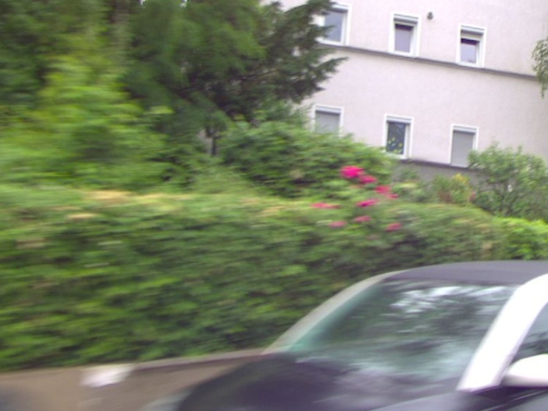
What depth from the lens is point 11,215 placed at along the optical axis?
573 cm

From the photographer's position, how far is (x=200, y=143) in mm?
13385

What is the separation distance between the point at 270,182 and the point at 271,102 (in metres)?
5.42

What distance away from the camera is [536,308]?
3.42 meters

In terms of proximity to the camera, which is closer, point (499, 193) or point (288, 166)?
point (288, 166)

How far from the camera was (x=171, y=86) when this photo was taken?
15738mm

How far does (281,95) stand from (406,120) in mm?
5750

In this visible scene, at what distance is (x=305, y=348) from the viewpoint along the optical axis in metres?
4.19

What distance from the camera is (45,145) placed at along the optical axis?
26.1 feet

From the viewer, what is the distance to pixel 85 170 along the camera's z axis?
7.28 metres

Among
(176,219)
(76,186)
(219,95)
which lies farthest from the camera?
(219,95)

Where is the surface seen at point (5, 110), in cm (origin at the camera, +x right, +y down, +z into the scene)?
(-323, -110, 1022)

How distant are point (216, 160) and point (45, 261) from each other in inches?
192

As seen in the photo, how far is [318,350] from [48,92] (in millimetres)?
5118

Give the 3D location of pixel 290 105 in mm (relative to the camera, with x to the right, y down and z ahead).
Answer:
(450, -2203, 17904)

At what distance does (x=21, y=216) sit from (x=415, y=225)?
3.63 meters

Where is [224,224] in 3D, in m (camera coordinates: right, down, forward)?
(-0.38, 0.15, 6.46)

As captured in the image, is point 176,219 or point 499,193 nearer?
point 176,219

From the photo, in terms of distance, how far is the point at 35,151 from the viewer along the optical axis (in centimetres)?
721

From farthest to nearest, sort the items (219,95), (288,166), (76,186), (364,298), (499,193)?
1. (499,193)
2. (219,95)
3. (288,166)
4. (76,186)
5. (364,298)

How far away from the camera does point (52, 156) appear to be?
296 inches

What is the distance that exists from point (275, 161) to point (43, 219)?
4.88 meters

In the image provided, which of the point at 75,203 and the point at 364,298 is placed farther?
the point at 75,203
